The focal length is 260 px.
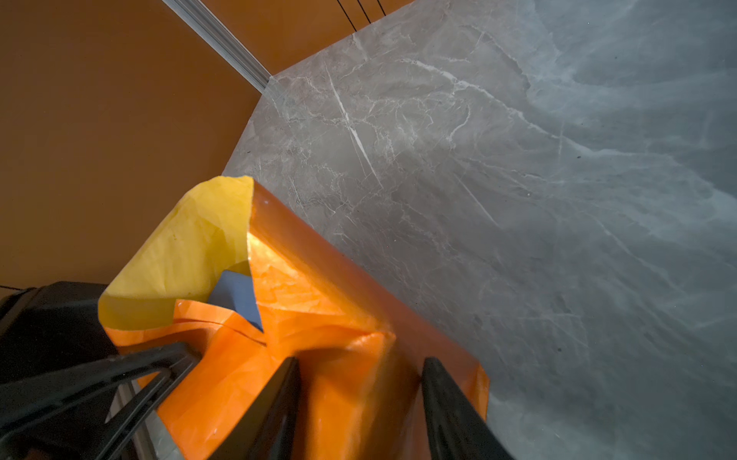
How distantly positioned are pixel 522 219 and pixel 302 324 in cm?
18.0

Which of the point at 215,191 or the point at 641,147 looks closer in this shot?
the point at 215,191

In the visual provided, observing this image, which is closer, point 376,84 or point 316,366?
point 316,366

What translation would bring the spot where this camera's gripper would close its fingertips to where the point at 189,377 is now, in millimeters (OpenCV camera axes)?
(-89, 23, 38)

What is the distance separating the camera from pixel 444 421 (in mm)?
71

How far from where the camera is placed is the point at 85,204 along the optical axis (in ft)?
1.64

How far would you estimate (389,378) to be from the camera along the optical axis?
0.08m

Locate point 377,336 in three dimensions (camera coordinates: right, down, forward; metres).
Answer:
(0.006, 0.034, 0.084)

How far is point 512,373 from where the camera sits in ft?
0.53

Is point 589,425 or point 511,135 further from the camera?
point 511,135

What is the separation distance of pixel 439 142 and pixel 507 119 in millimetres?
63

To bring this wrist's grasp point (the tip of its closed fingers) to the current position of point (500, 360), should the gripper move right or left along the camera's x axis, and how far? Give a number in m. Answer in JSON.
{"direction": "right", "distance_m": 0.091}

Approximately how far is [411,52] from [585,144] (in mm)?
262

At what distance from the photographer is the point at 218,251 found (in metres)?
0.15

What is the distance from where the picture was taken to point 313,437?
0.256 ft

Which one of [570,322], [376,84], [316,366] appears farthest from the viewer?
[376,84]

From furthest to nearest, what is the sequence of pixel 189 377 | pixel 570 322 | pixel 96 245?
pixel 96 245
pixel 570 322
pixel 189 377

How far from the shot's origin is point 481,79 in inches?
10.70

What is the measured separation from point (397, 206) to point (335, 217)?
0.09m

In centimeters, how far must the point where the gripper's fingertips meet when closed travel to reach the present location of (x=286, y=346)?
3.0

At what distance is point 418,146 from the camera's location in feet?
0.94

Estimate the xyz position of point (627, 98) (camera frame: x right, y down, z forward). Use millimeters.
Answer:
(193, -85, 186)

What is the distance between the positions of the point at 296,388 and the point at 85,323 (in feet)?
0.47

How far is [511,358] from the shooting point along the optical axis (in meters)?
0.17

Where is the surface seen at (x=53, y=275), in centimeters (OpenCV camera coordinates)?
(-57.4, 9.0, 48.2)

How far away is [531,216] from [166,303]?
0.24 metres

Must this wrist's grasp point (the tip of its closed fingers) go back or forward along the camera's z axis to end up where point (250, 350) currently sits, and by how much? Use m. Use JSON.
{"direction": "forward", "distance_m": 0.026}
